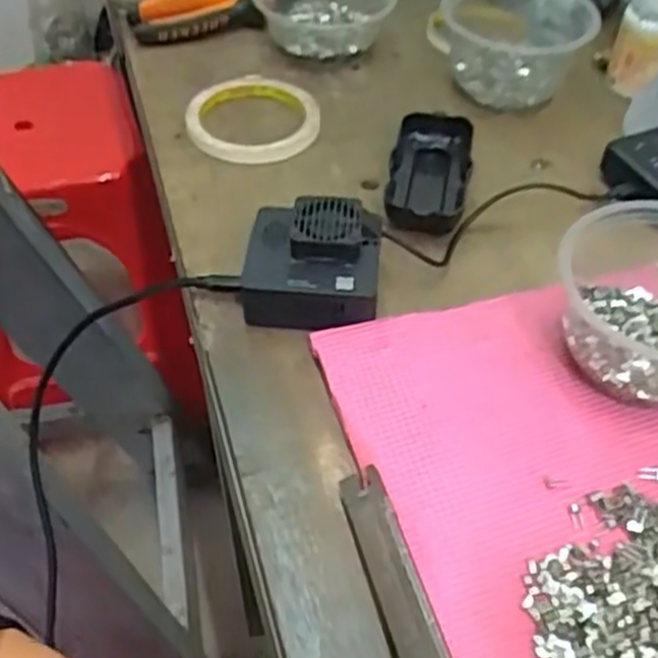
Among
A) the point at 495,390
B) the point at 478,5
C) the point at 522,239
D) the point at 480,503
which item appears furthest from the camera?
the point at 478,5

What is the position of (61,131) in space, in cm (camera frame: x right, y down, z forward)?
(-32.8, -24.1, 98.3)

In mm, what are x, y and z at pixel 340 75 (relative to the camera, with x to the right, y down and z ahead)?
(9, -201, 639)

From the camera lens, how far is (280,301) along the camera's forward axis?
1.457ft

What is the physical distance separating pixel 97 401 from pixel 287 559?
723mm

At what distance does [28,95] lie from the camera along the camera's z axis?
3.295ft

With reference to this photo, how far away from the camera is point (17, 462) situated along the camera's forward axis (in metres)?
0.59

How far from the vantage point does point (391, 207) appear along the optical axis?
0.50 metres

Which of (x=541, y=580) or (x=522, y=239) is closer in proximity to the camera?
(x=541, y=580)

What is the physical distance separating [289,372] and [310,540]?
0.10 meters

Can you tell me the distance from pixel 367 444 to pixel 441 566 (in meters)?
0.07

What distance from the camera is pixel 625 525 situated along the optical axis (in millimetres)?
364

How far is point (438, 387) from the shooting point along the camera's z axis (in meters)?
0.42

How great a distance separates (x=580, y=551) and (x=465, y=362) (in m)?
0.12

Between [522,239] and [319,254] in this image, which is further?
[522,239]

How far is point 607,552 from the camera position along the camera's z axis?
0.35 meters

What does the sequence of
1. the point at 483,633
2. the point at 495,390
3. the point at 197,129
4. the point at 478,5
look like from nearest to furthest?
the point at 483,633
the point at 495,390
the point at 197,129
the point at 478,5

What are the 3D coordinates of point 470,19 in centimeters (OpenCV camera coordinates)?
(11.9, -25.9, 67.3)

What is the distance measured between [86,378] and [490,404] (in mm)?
704

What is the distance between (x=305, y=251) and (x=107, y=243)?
627 mm

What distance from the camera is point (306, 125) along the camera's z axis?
0.58 meters

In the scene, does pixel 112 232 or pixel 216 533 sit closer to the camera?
pixel 112 232

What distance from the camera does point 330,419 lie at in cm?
42.0
